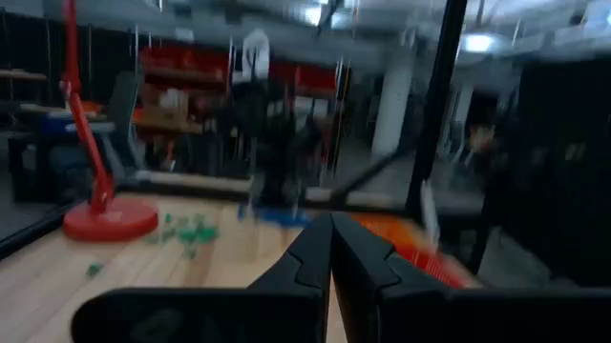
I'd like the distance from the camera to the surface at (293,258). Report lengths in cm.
7.0 cm
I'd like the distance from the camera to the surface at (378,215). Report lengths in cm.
79.0 cm
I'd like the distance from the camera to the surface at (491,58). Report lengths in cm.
405.8 cm
